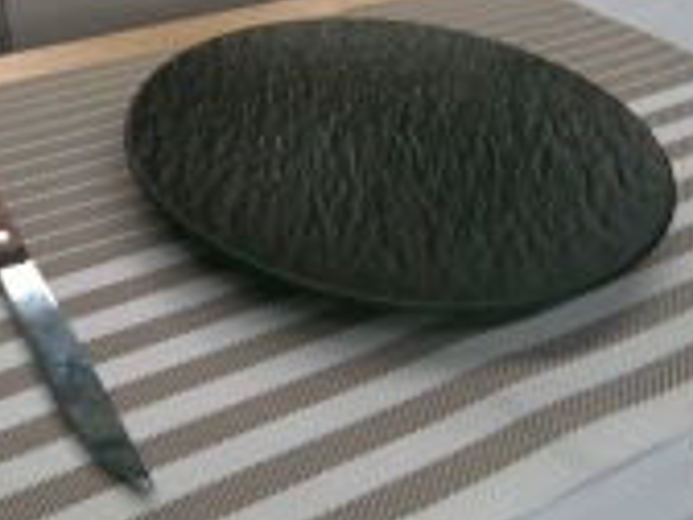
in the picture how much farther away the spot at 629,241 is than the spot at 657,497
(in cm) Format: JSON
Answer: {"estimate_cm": 5.8}
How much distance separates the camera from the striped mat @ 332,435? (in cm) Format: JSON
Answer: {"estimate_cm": 26.6}
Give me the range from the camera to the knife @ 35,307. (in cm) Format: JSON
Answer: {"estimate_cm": 28.0}
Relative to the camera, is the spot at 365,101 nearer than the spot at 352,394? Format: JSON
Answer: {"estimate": false}
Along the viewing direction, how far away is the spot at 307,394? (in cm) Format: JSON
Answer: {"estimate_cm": 27.7}
